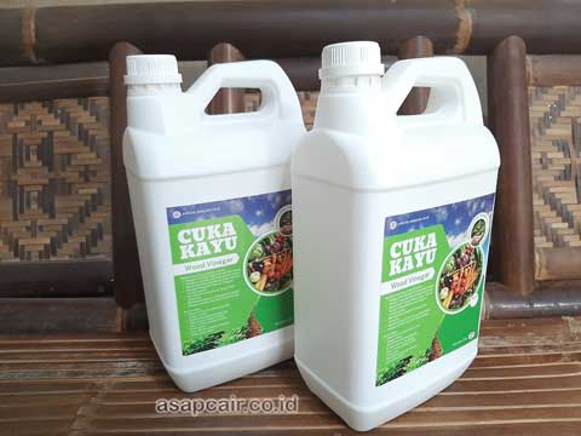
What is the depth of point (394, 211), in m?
0.357
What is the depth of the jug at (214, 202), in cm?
46.7
